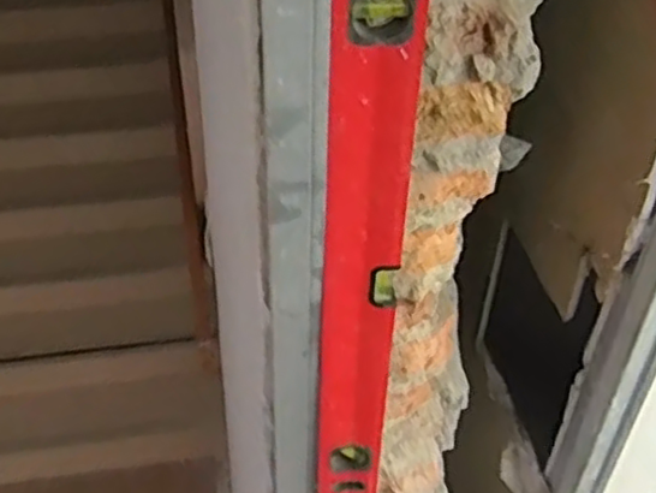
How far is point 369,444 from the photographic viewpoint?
28.99 inches

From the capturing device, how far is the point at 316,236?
1.876 feet

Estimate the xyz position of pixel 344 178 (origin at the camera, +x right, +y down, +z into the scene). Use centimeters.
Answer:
(1.1, -4.6, 54.3)

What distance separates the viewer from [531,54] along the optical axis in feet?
1.92

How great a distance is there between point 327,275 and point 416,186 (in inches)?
4.35

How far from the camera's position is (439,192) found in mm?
656

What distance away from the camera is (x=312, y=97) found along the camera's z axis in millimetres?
500

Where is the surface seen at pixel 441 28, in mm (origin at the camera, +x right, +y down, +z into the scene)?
(79, -153, 562)

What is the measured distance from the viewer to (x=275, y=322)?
0.64 meters

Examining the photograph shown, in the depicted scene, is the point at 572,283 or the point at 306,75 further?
the point at 572,283

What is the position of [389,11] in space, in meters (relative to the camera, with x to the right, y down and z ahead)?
(0.037, -0.142, 0.483)

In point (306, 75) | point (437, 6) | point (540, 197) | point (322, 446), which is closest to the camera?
point (306, 75)

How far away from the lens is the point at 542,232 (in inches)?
33.56

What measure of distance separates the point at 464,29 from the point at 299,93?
5.75 inches

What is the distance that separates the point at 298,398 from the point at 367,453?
0.344ft

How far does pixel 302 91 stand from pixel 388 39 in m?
0.06

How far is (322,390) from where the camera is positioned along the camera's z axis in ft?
2.28

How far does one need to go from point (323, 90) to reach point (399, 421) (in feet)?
1.54

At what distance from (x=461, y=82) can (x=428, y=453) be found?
48.9 cm

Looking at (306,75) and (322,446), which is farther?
(322,446)

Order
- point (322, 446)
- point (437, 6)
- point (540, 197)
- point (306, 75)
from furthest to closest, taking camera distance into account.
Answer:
point (540, 197) > point (322, 446) > point (437, 6) > point (306, 75)

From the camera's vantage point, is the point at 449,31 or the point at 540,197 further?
the point at 540,197

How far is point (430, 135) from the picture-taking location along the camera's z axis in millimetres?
610
